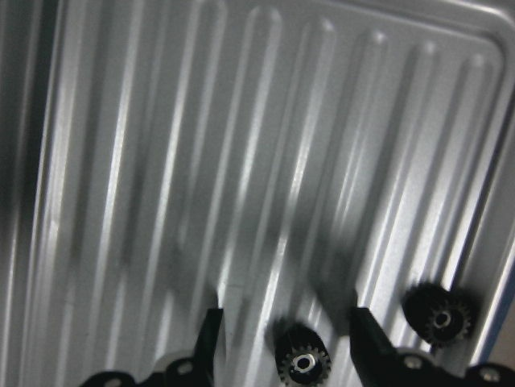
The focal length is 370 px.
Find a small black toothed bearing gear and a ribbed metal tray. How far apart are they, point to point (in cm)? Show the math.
Small black toothed bearing gear: pixel (302, 362), depth ≈ 15.2 cm
Ribbed metal tray: pixel (267, 159), depth ≈ 14.5 cm
Offset across the image ≈ 8.3 cm
Depth offset = 15.2 − 14.5 = 0.7 cm
Straight-line distance = √(offset across the image² + depth offset²) = √(8.3² + 0.7²) = 8.3 cm
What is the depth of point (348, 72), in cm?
13.9
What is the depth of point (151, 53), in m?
0.137
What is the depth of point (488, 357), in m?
0.160
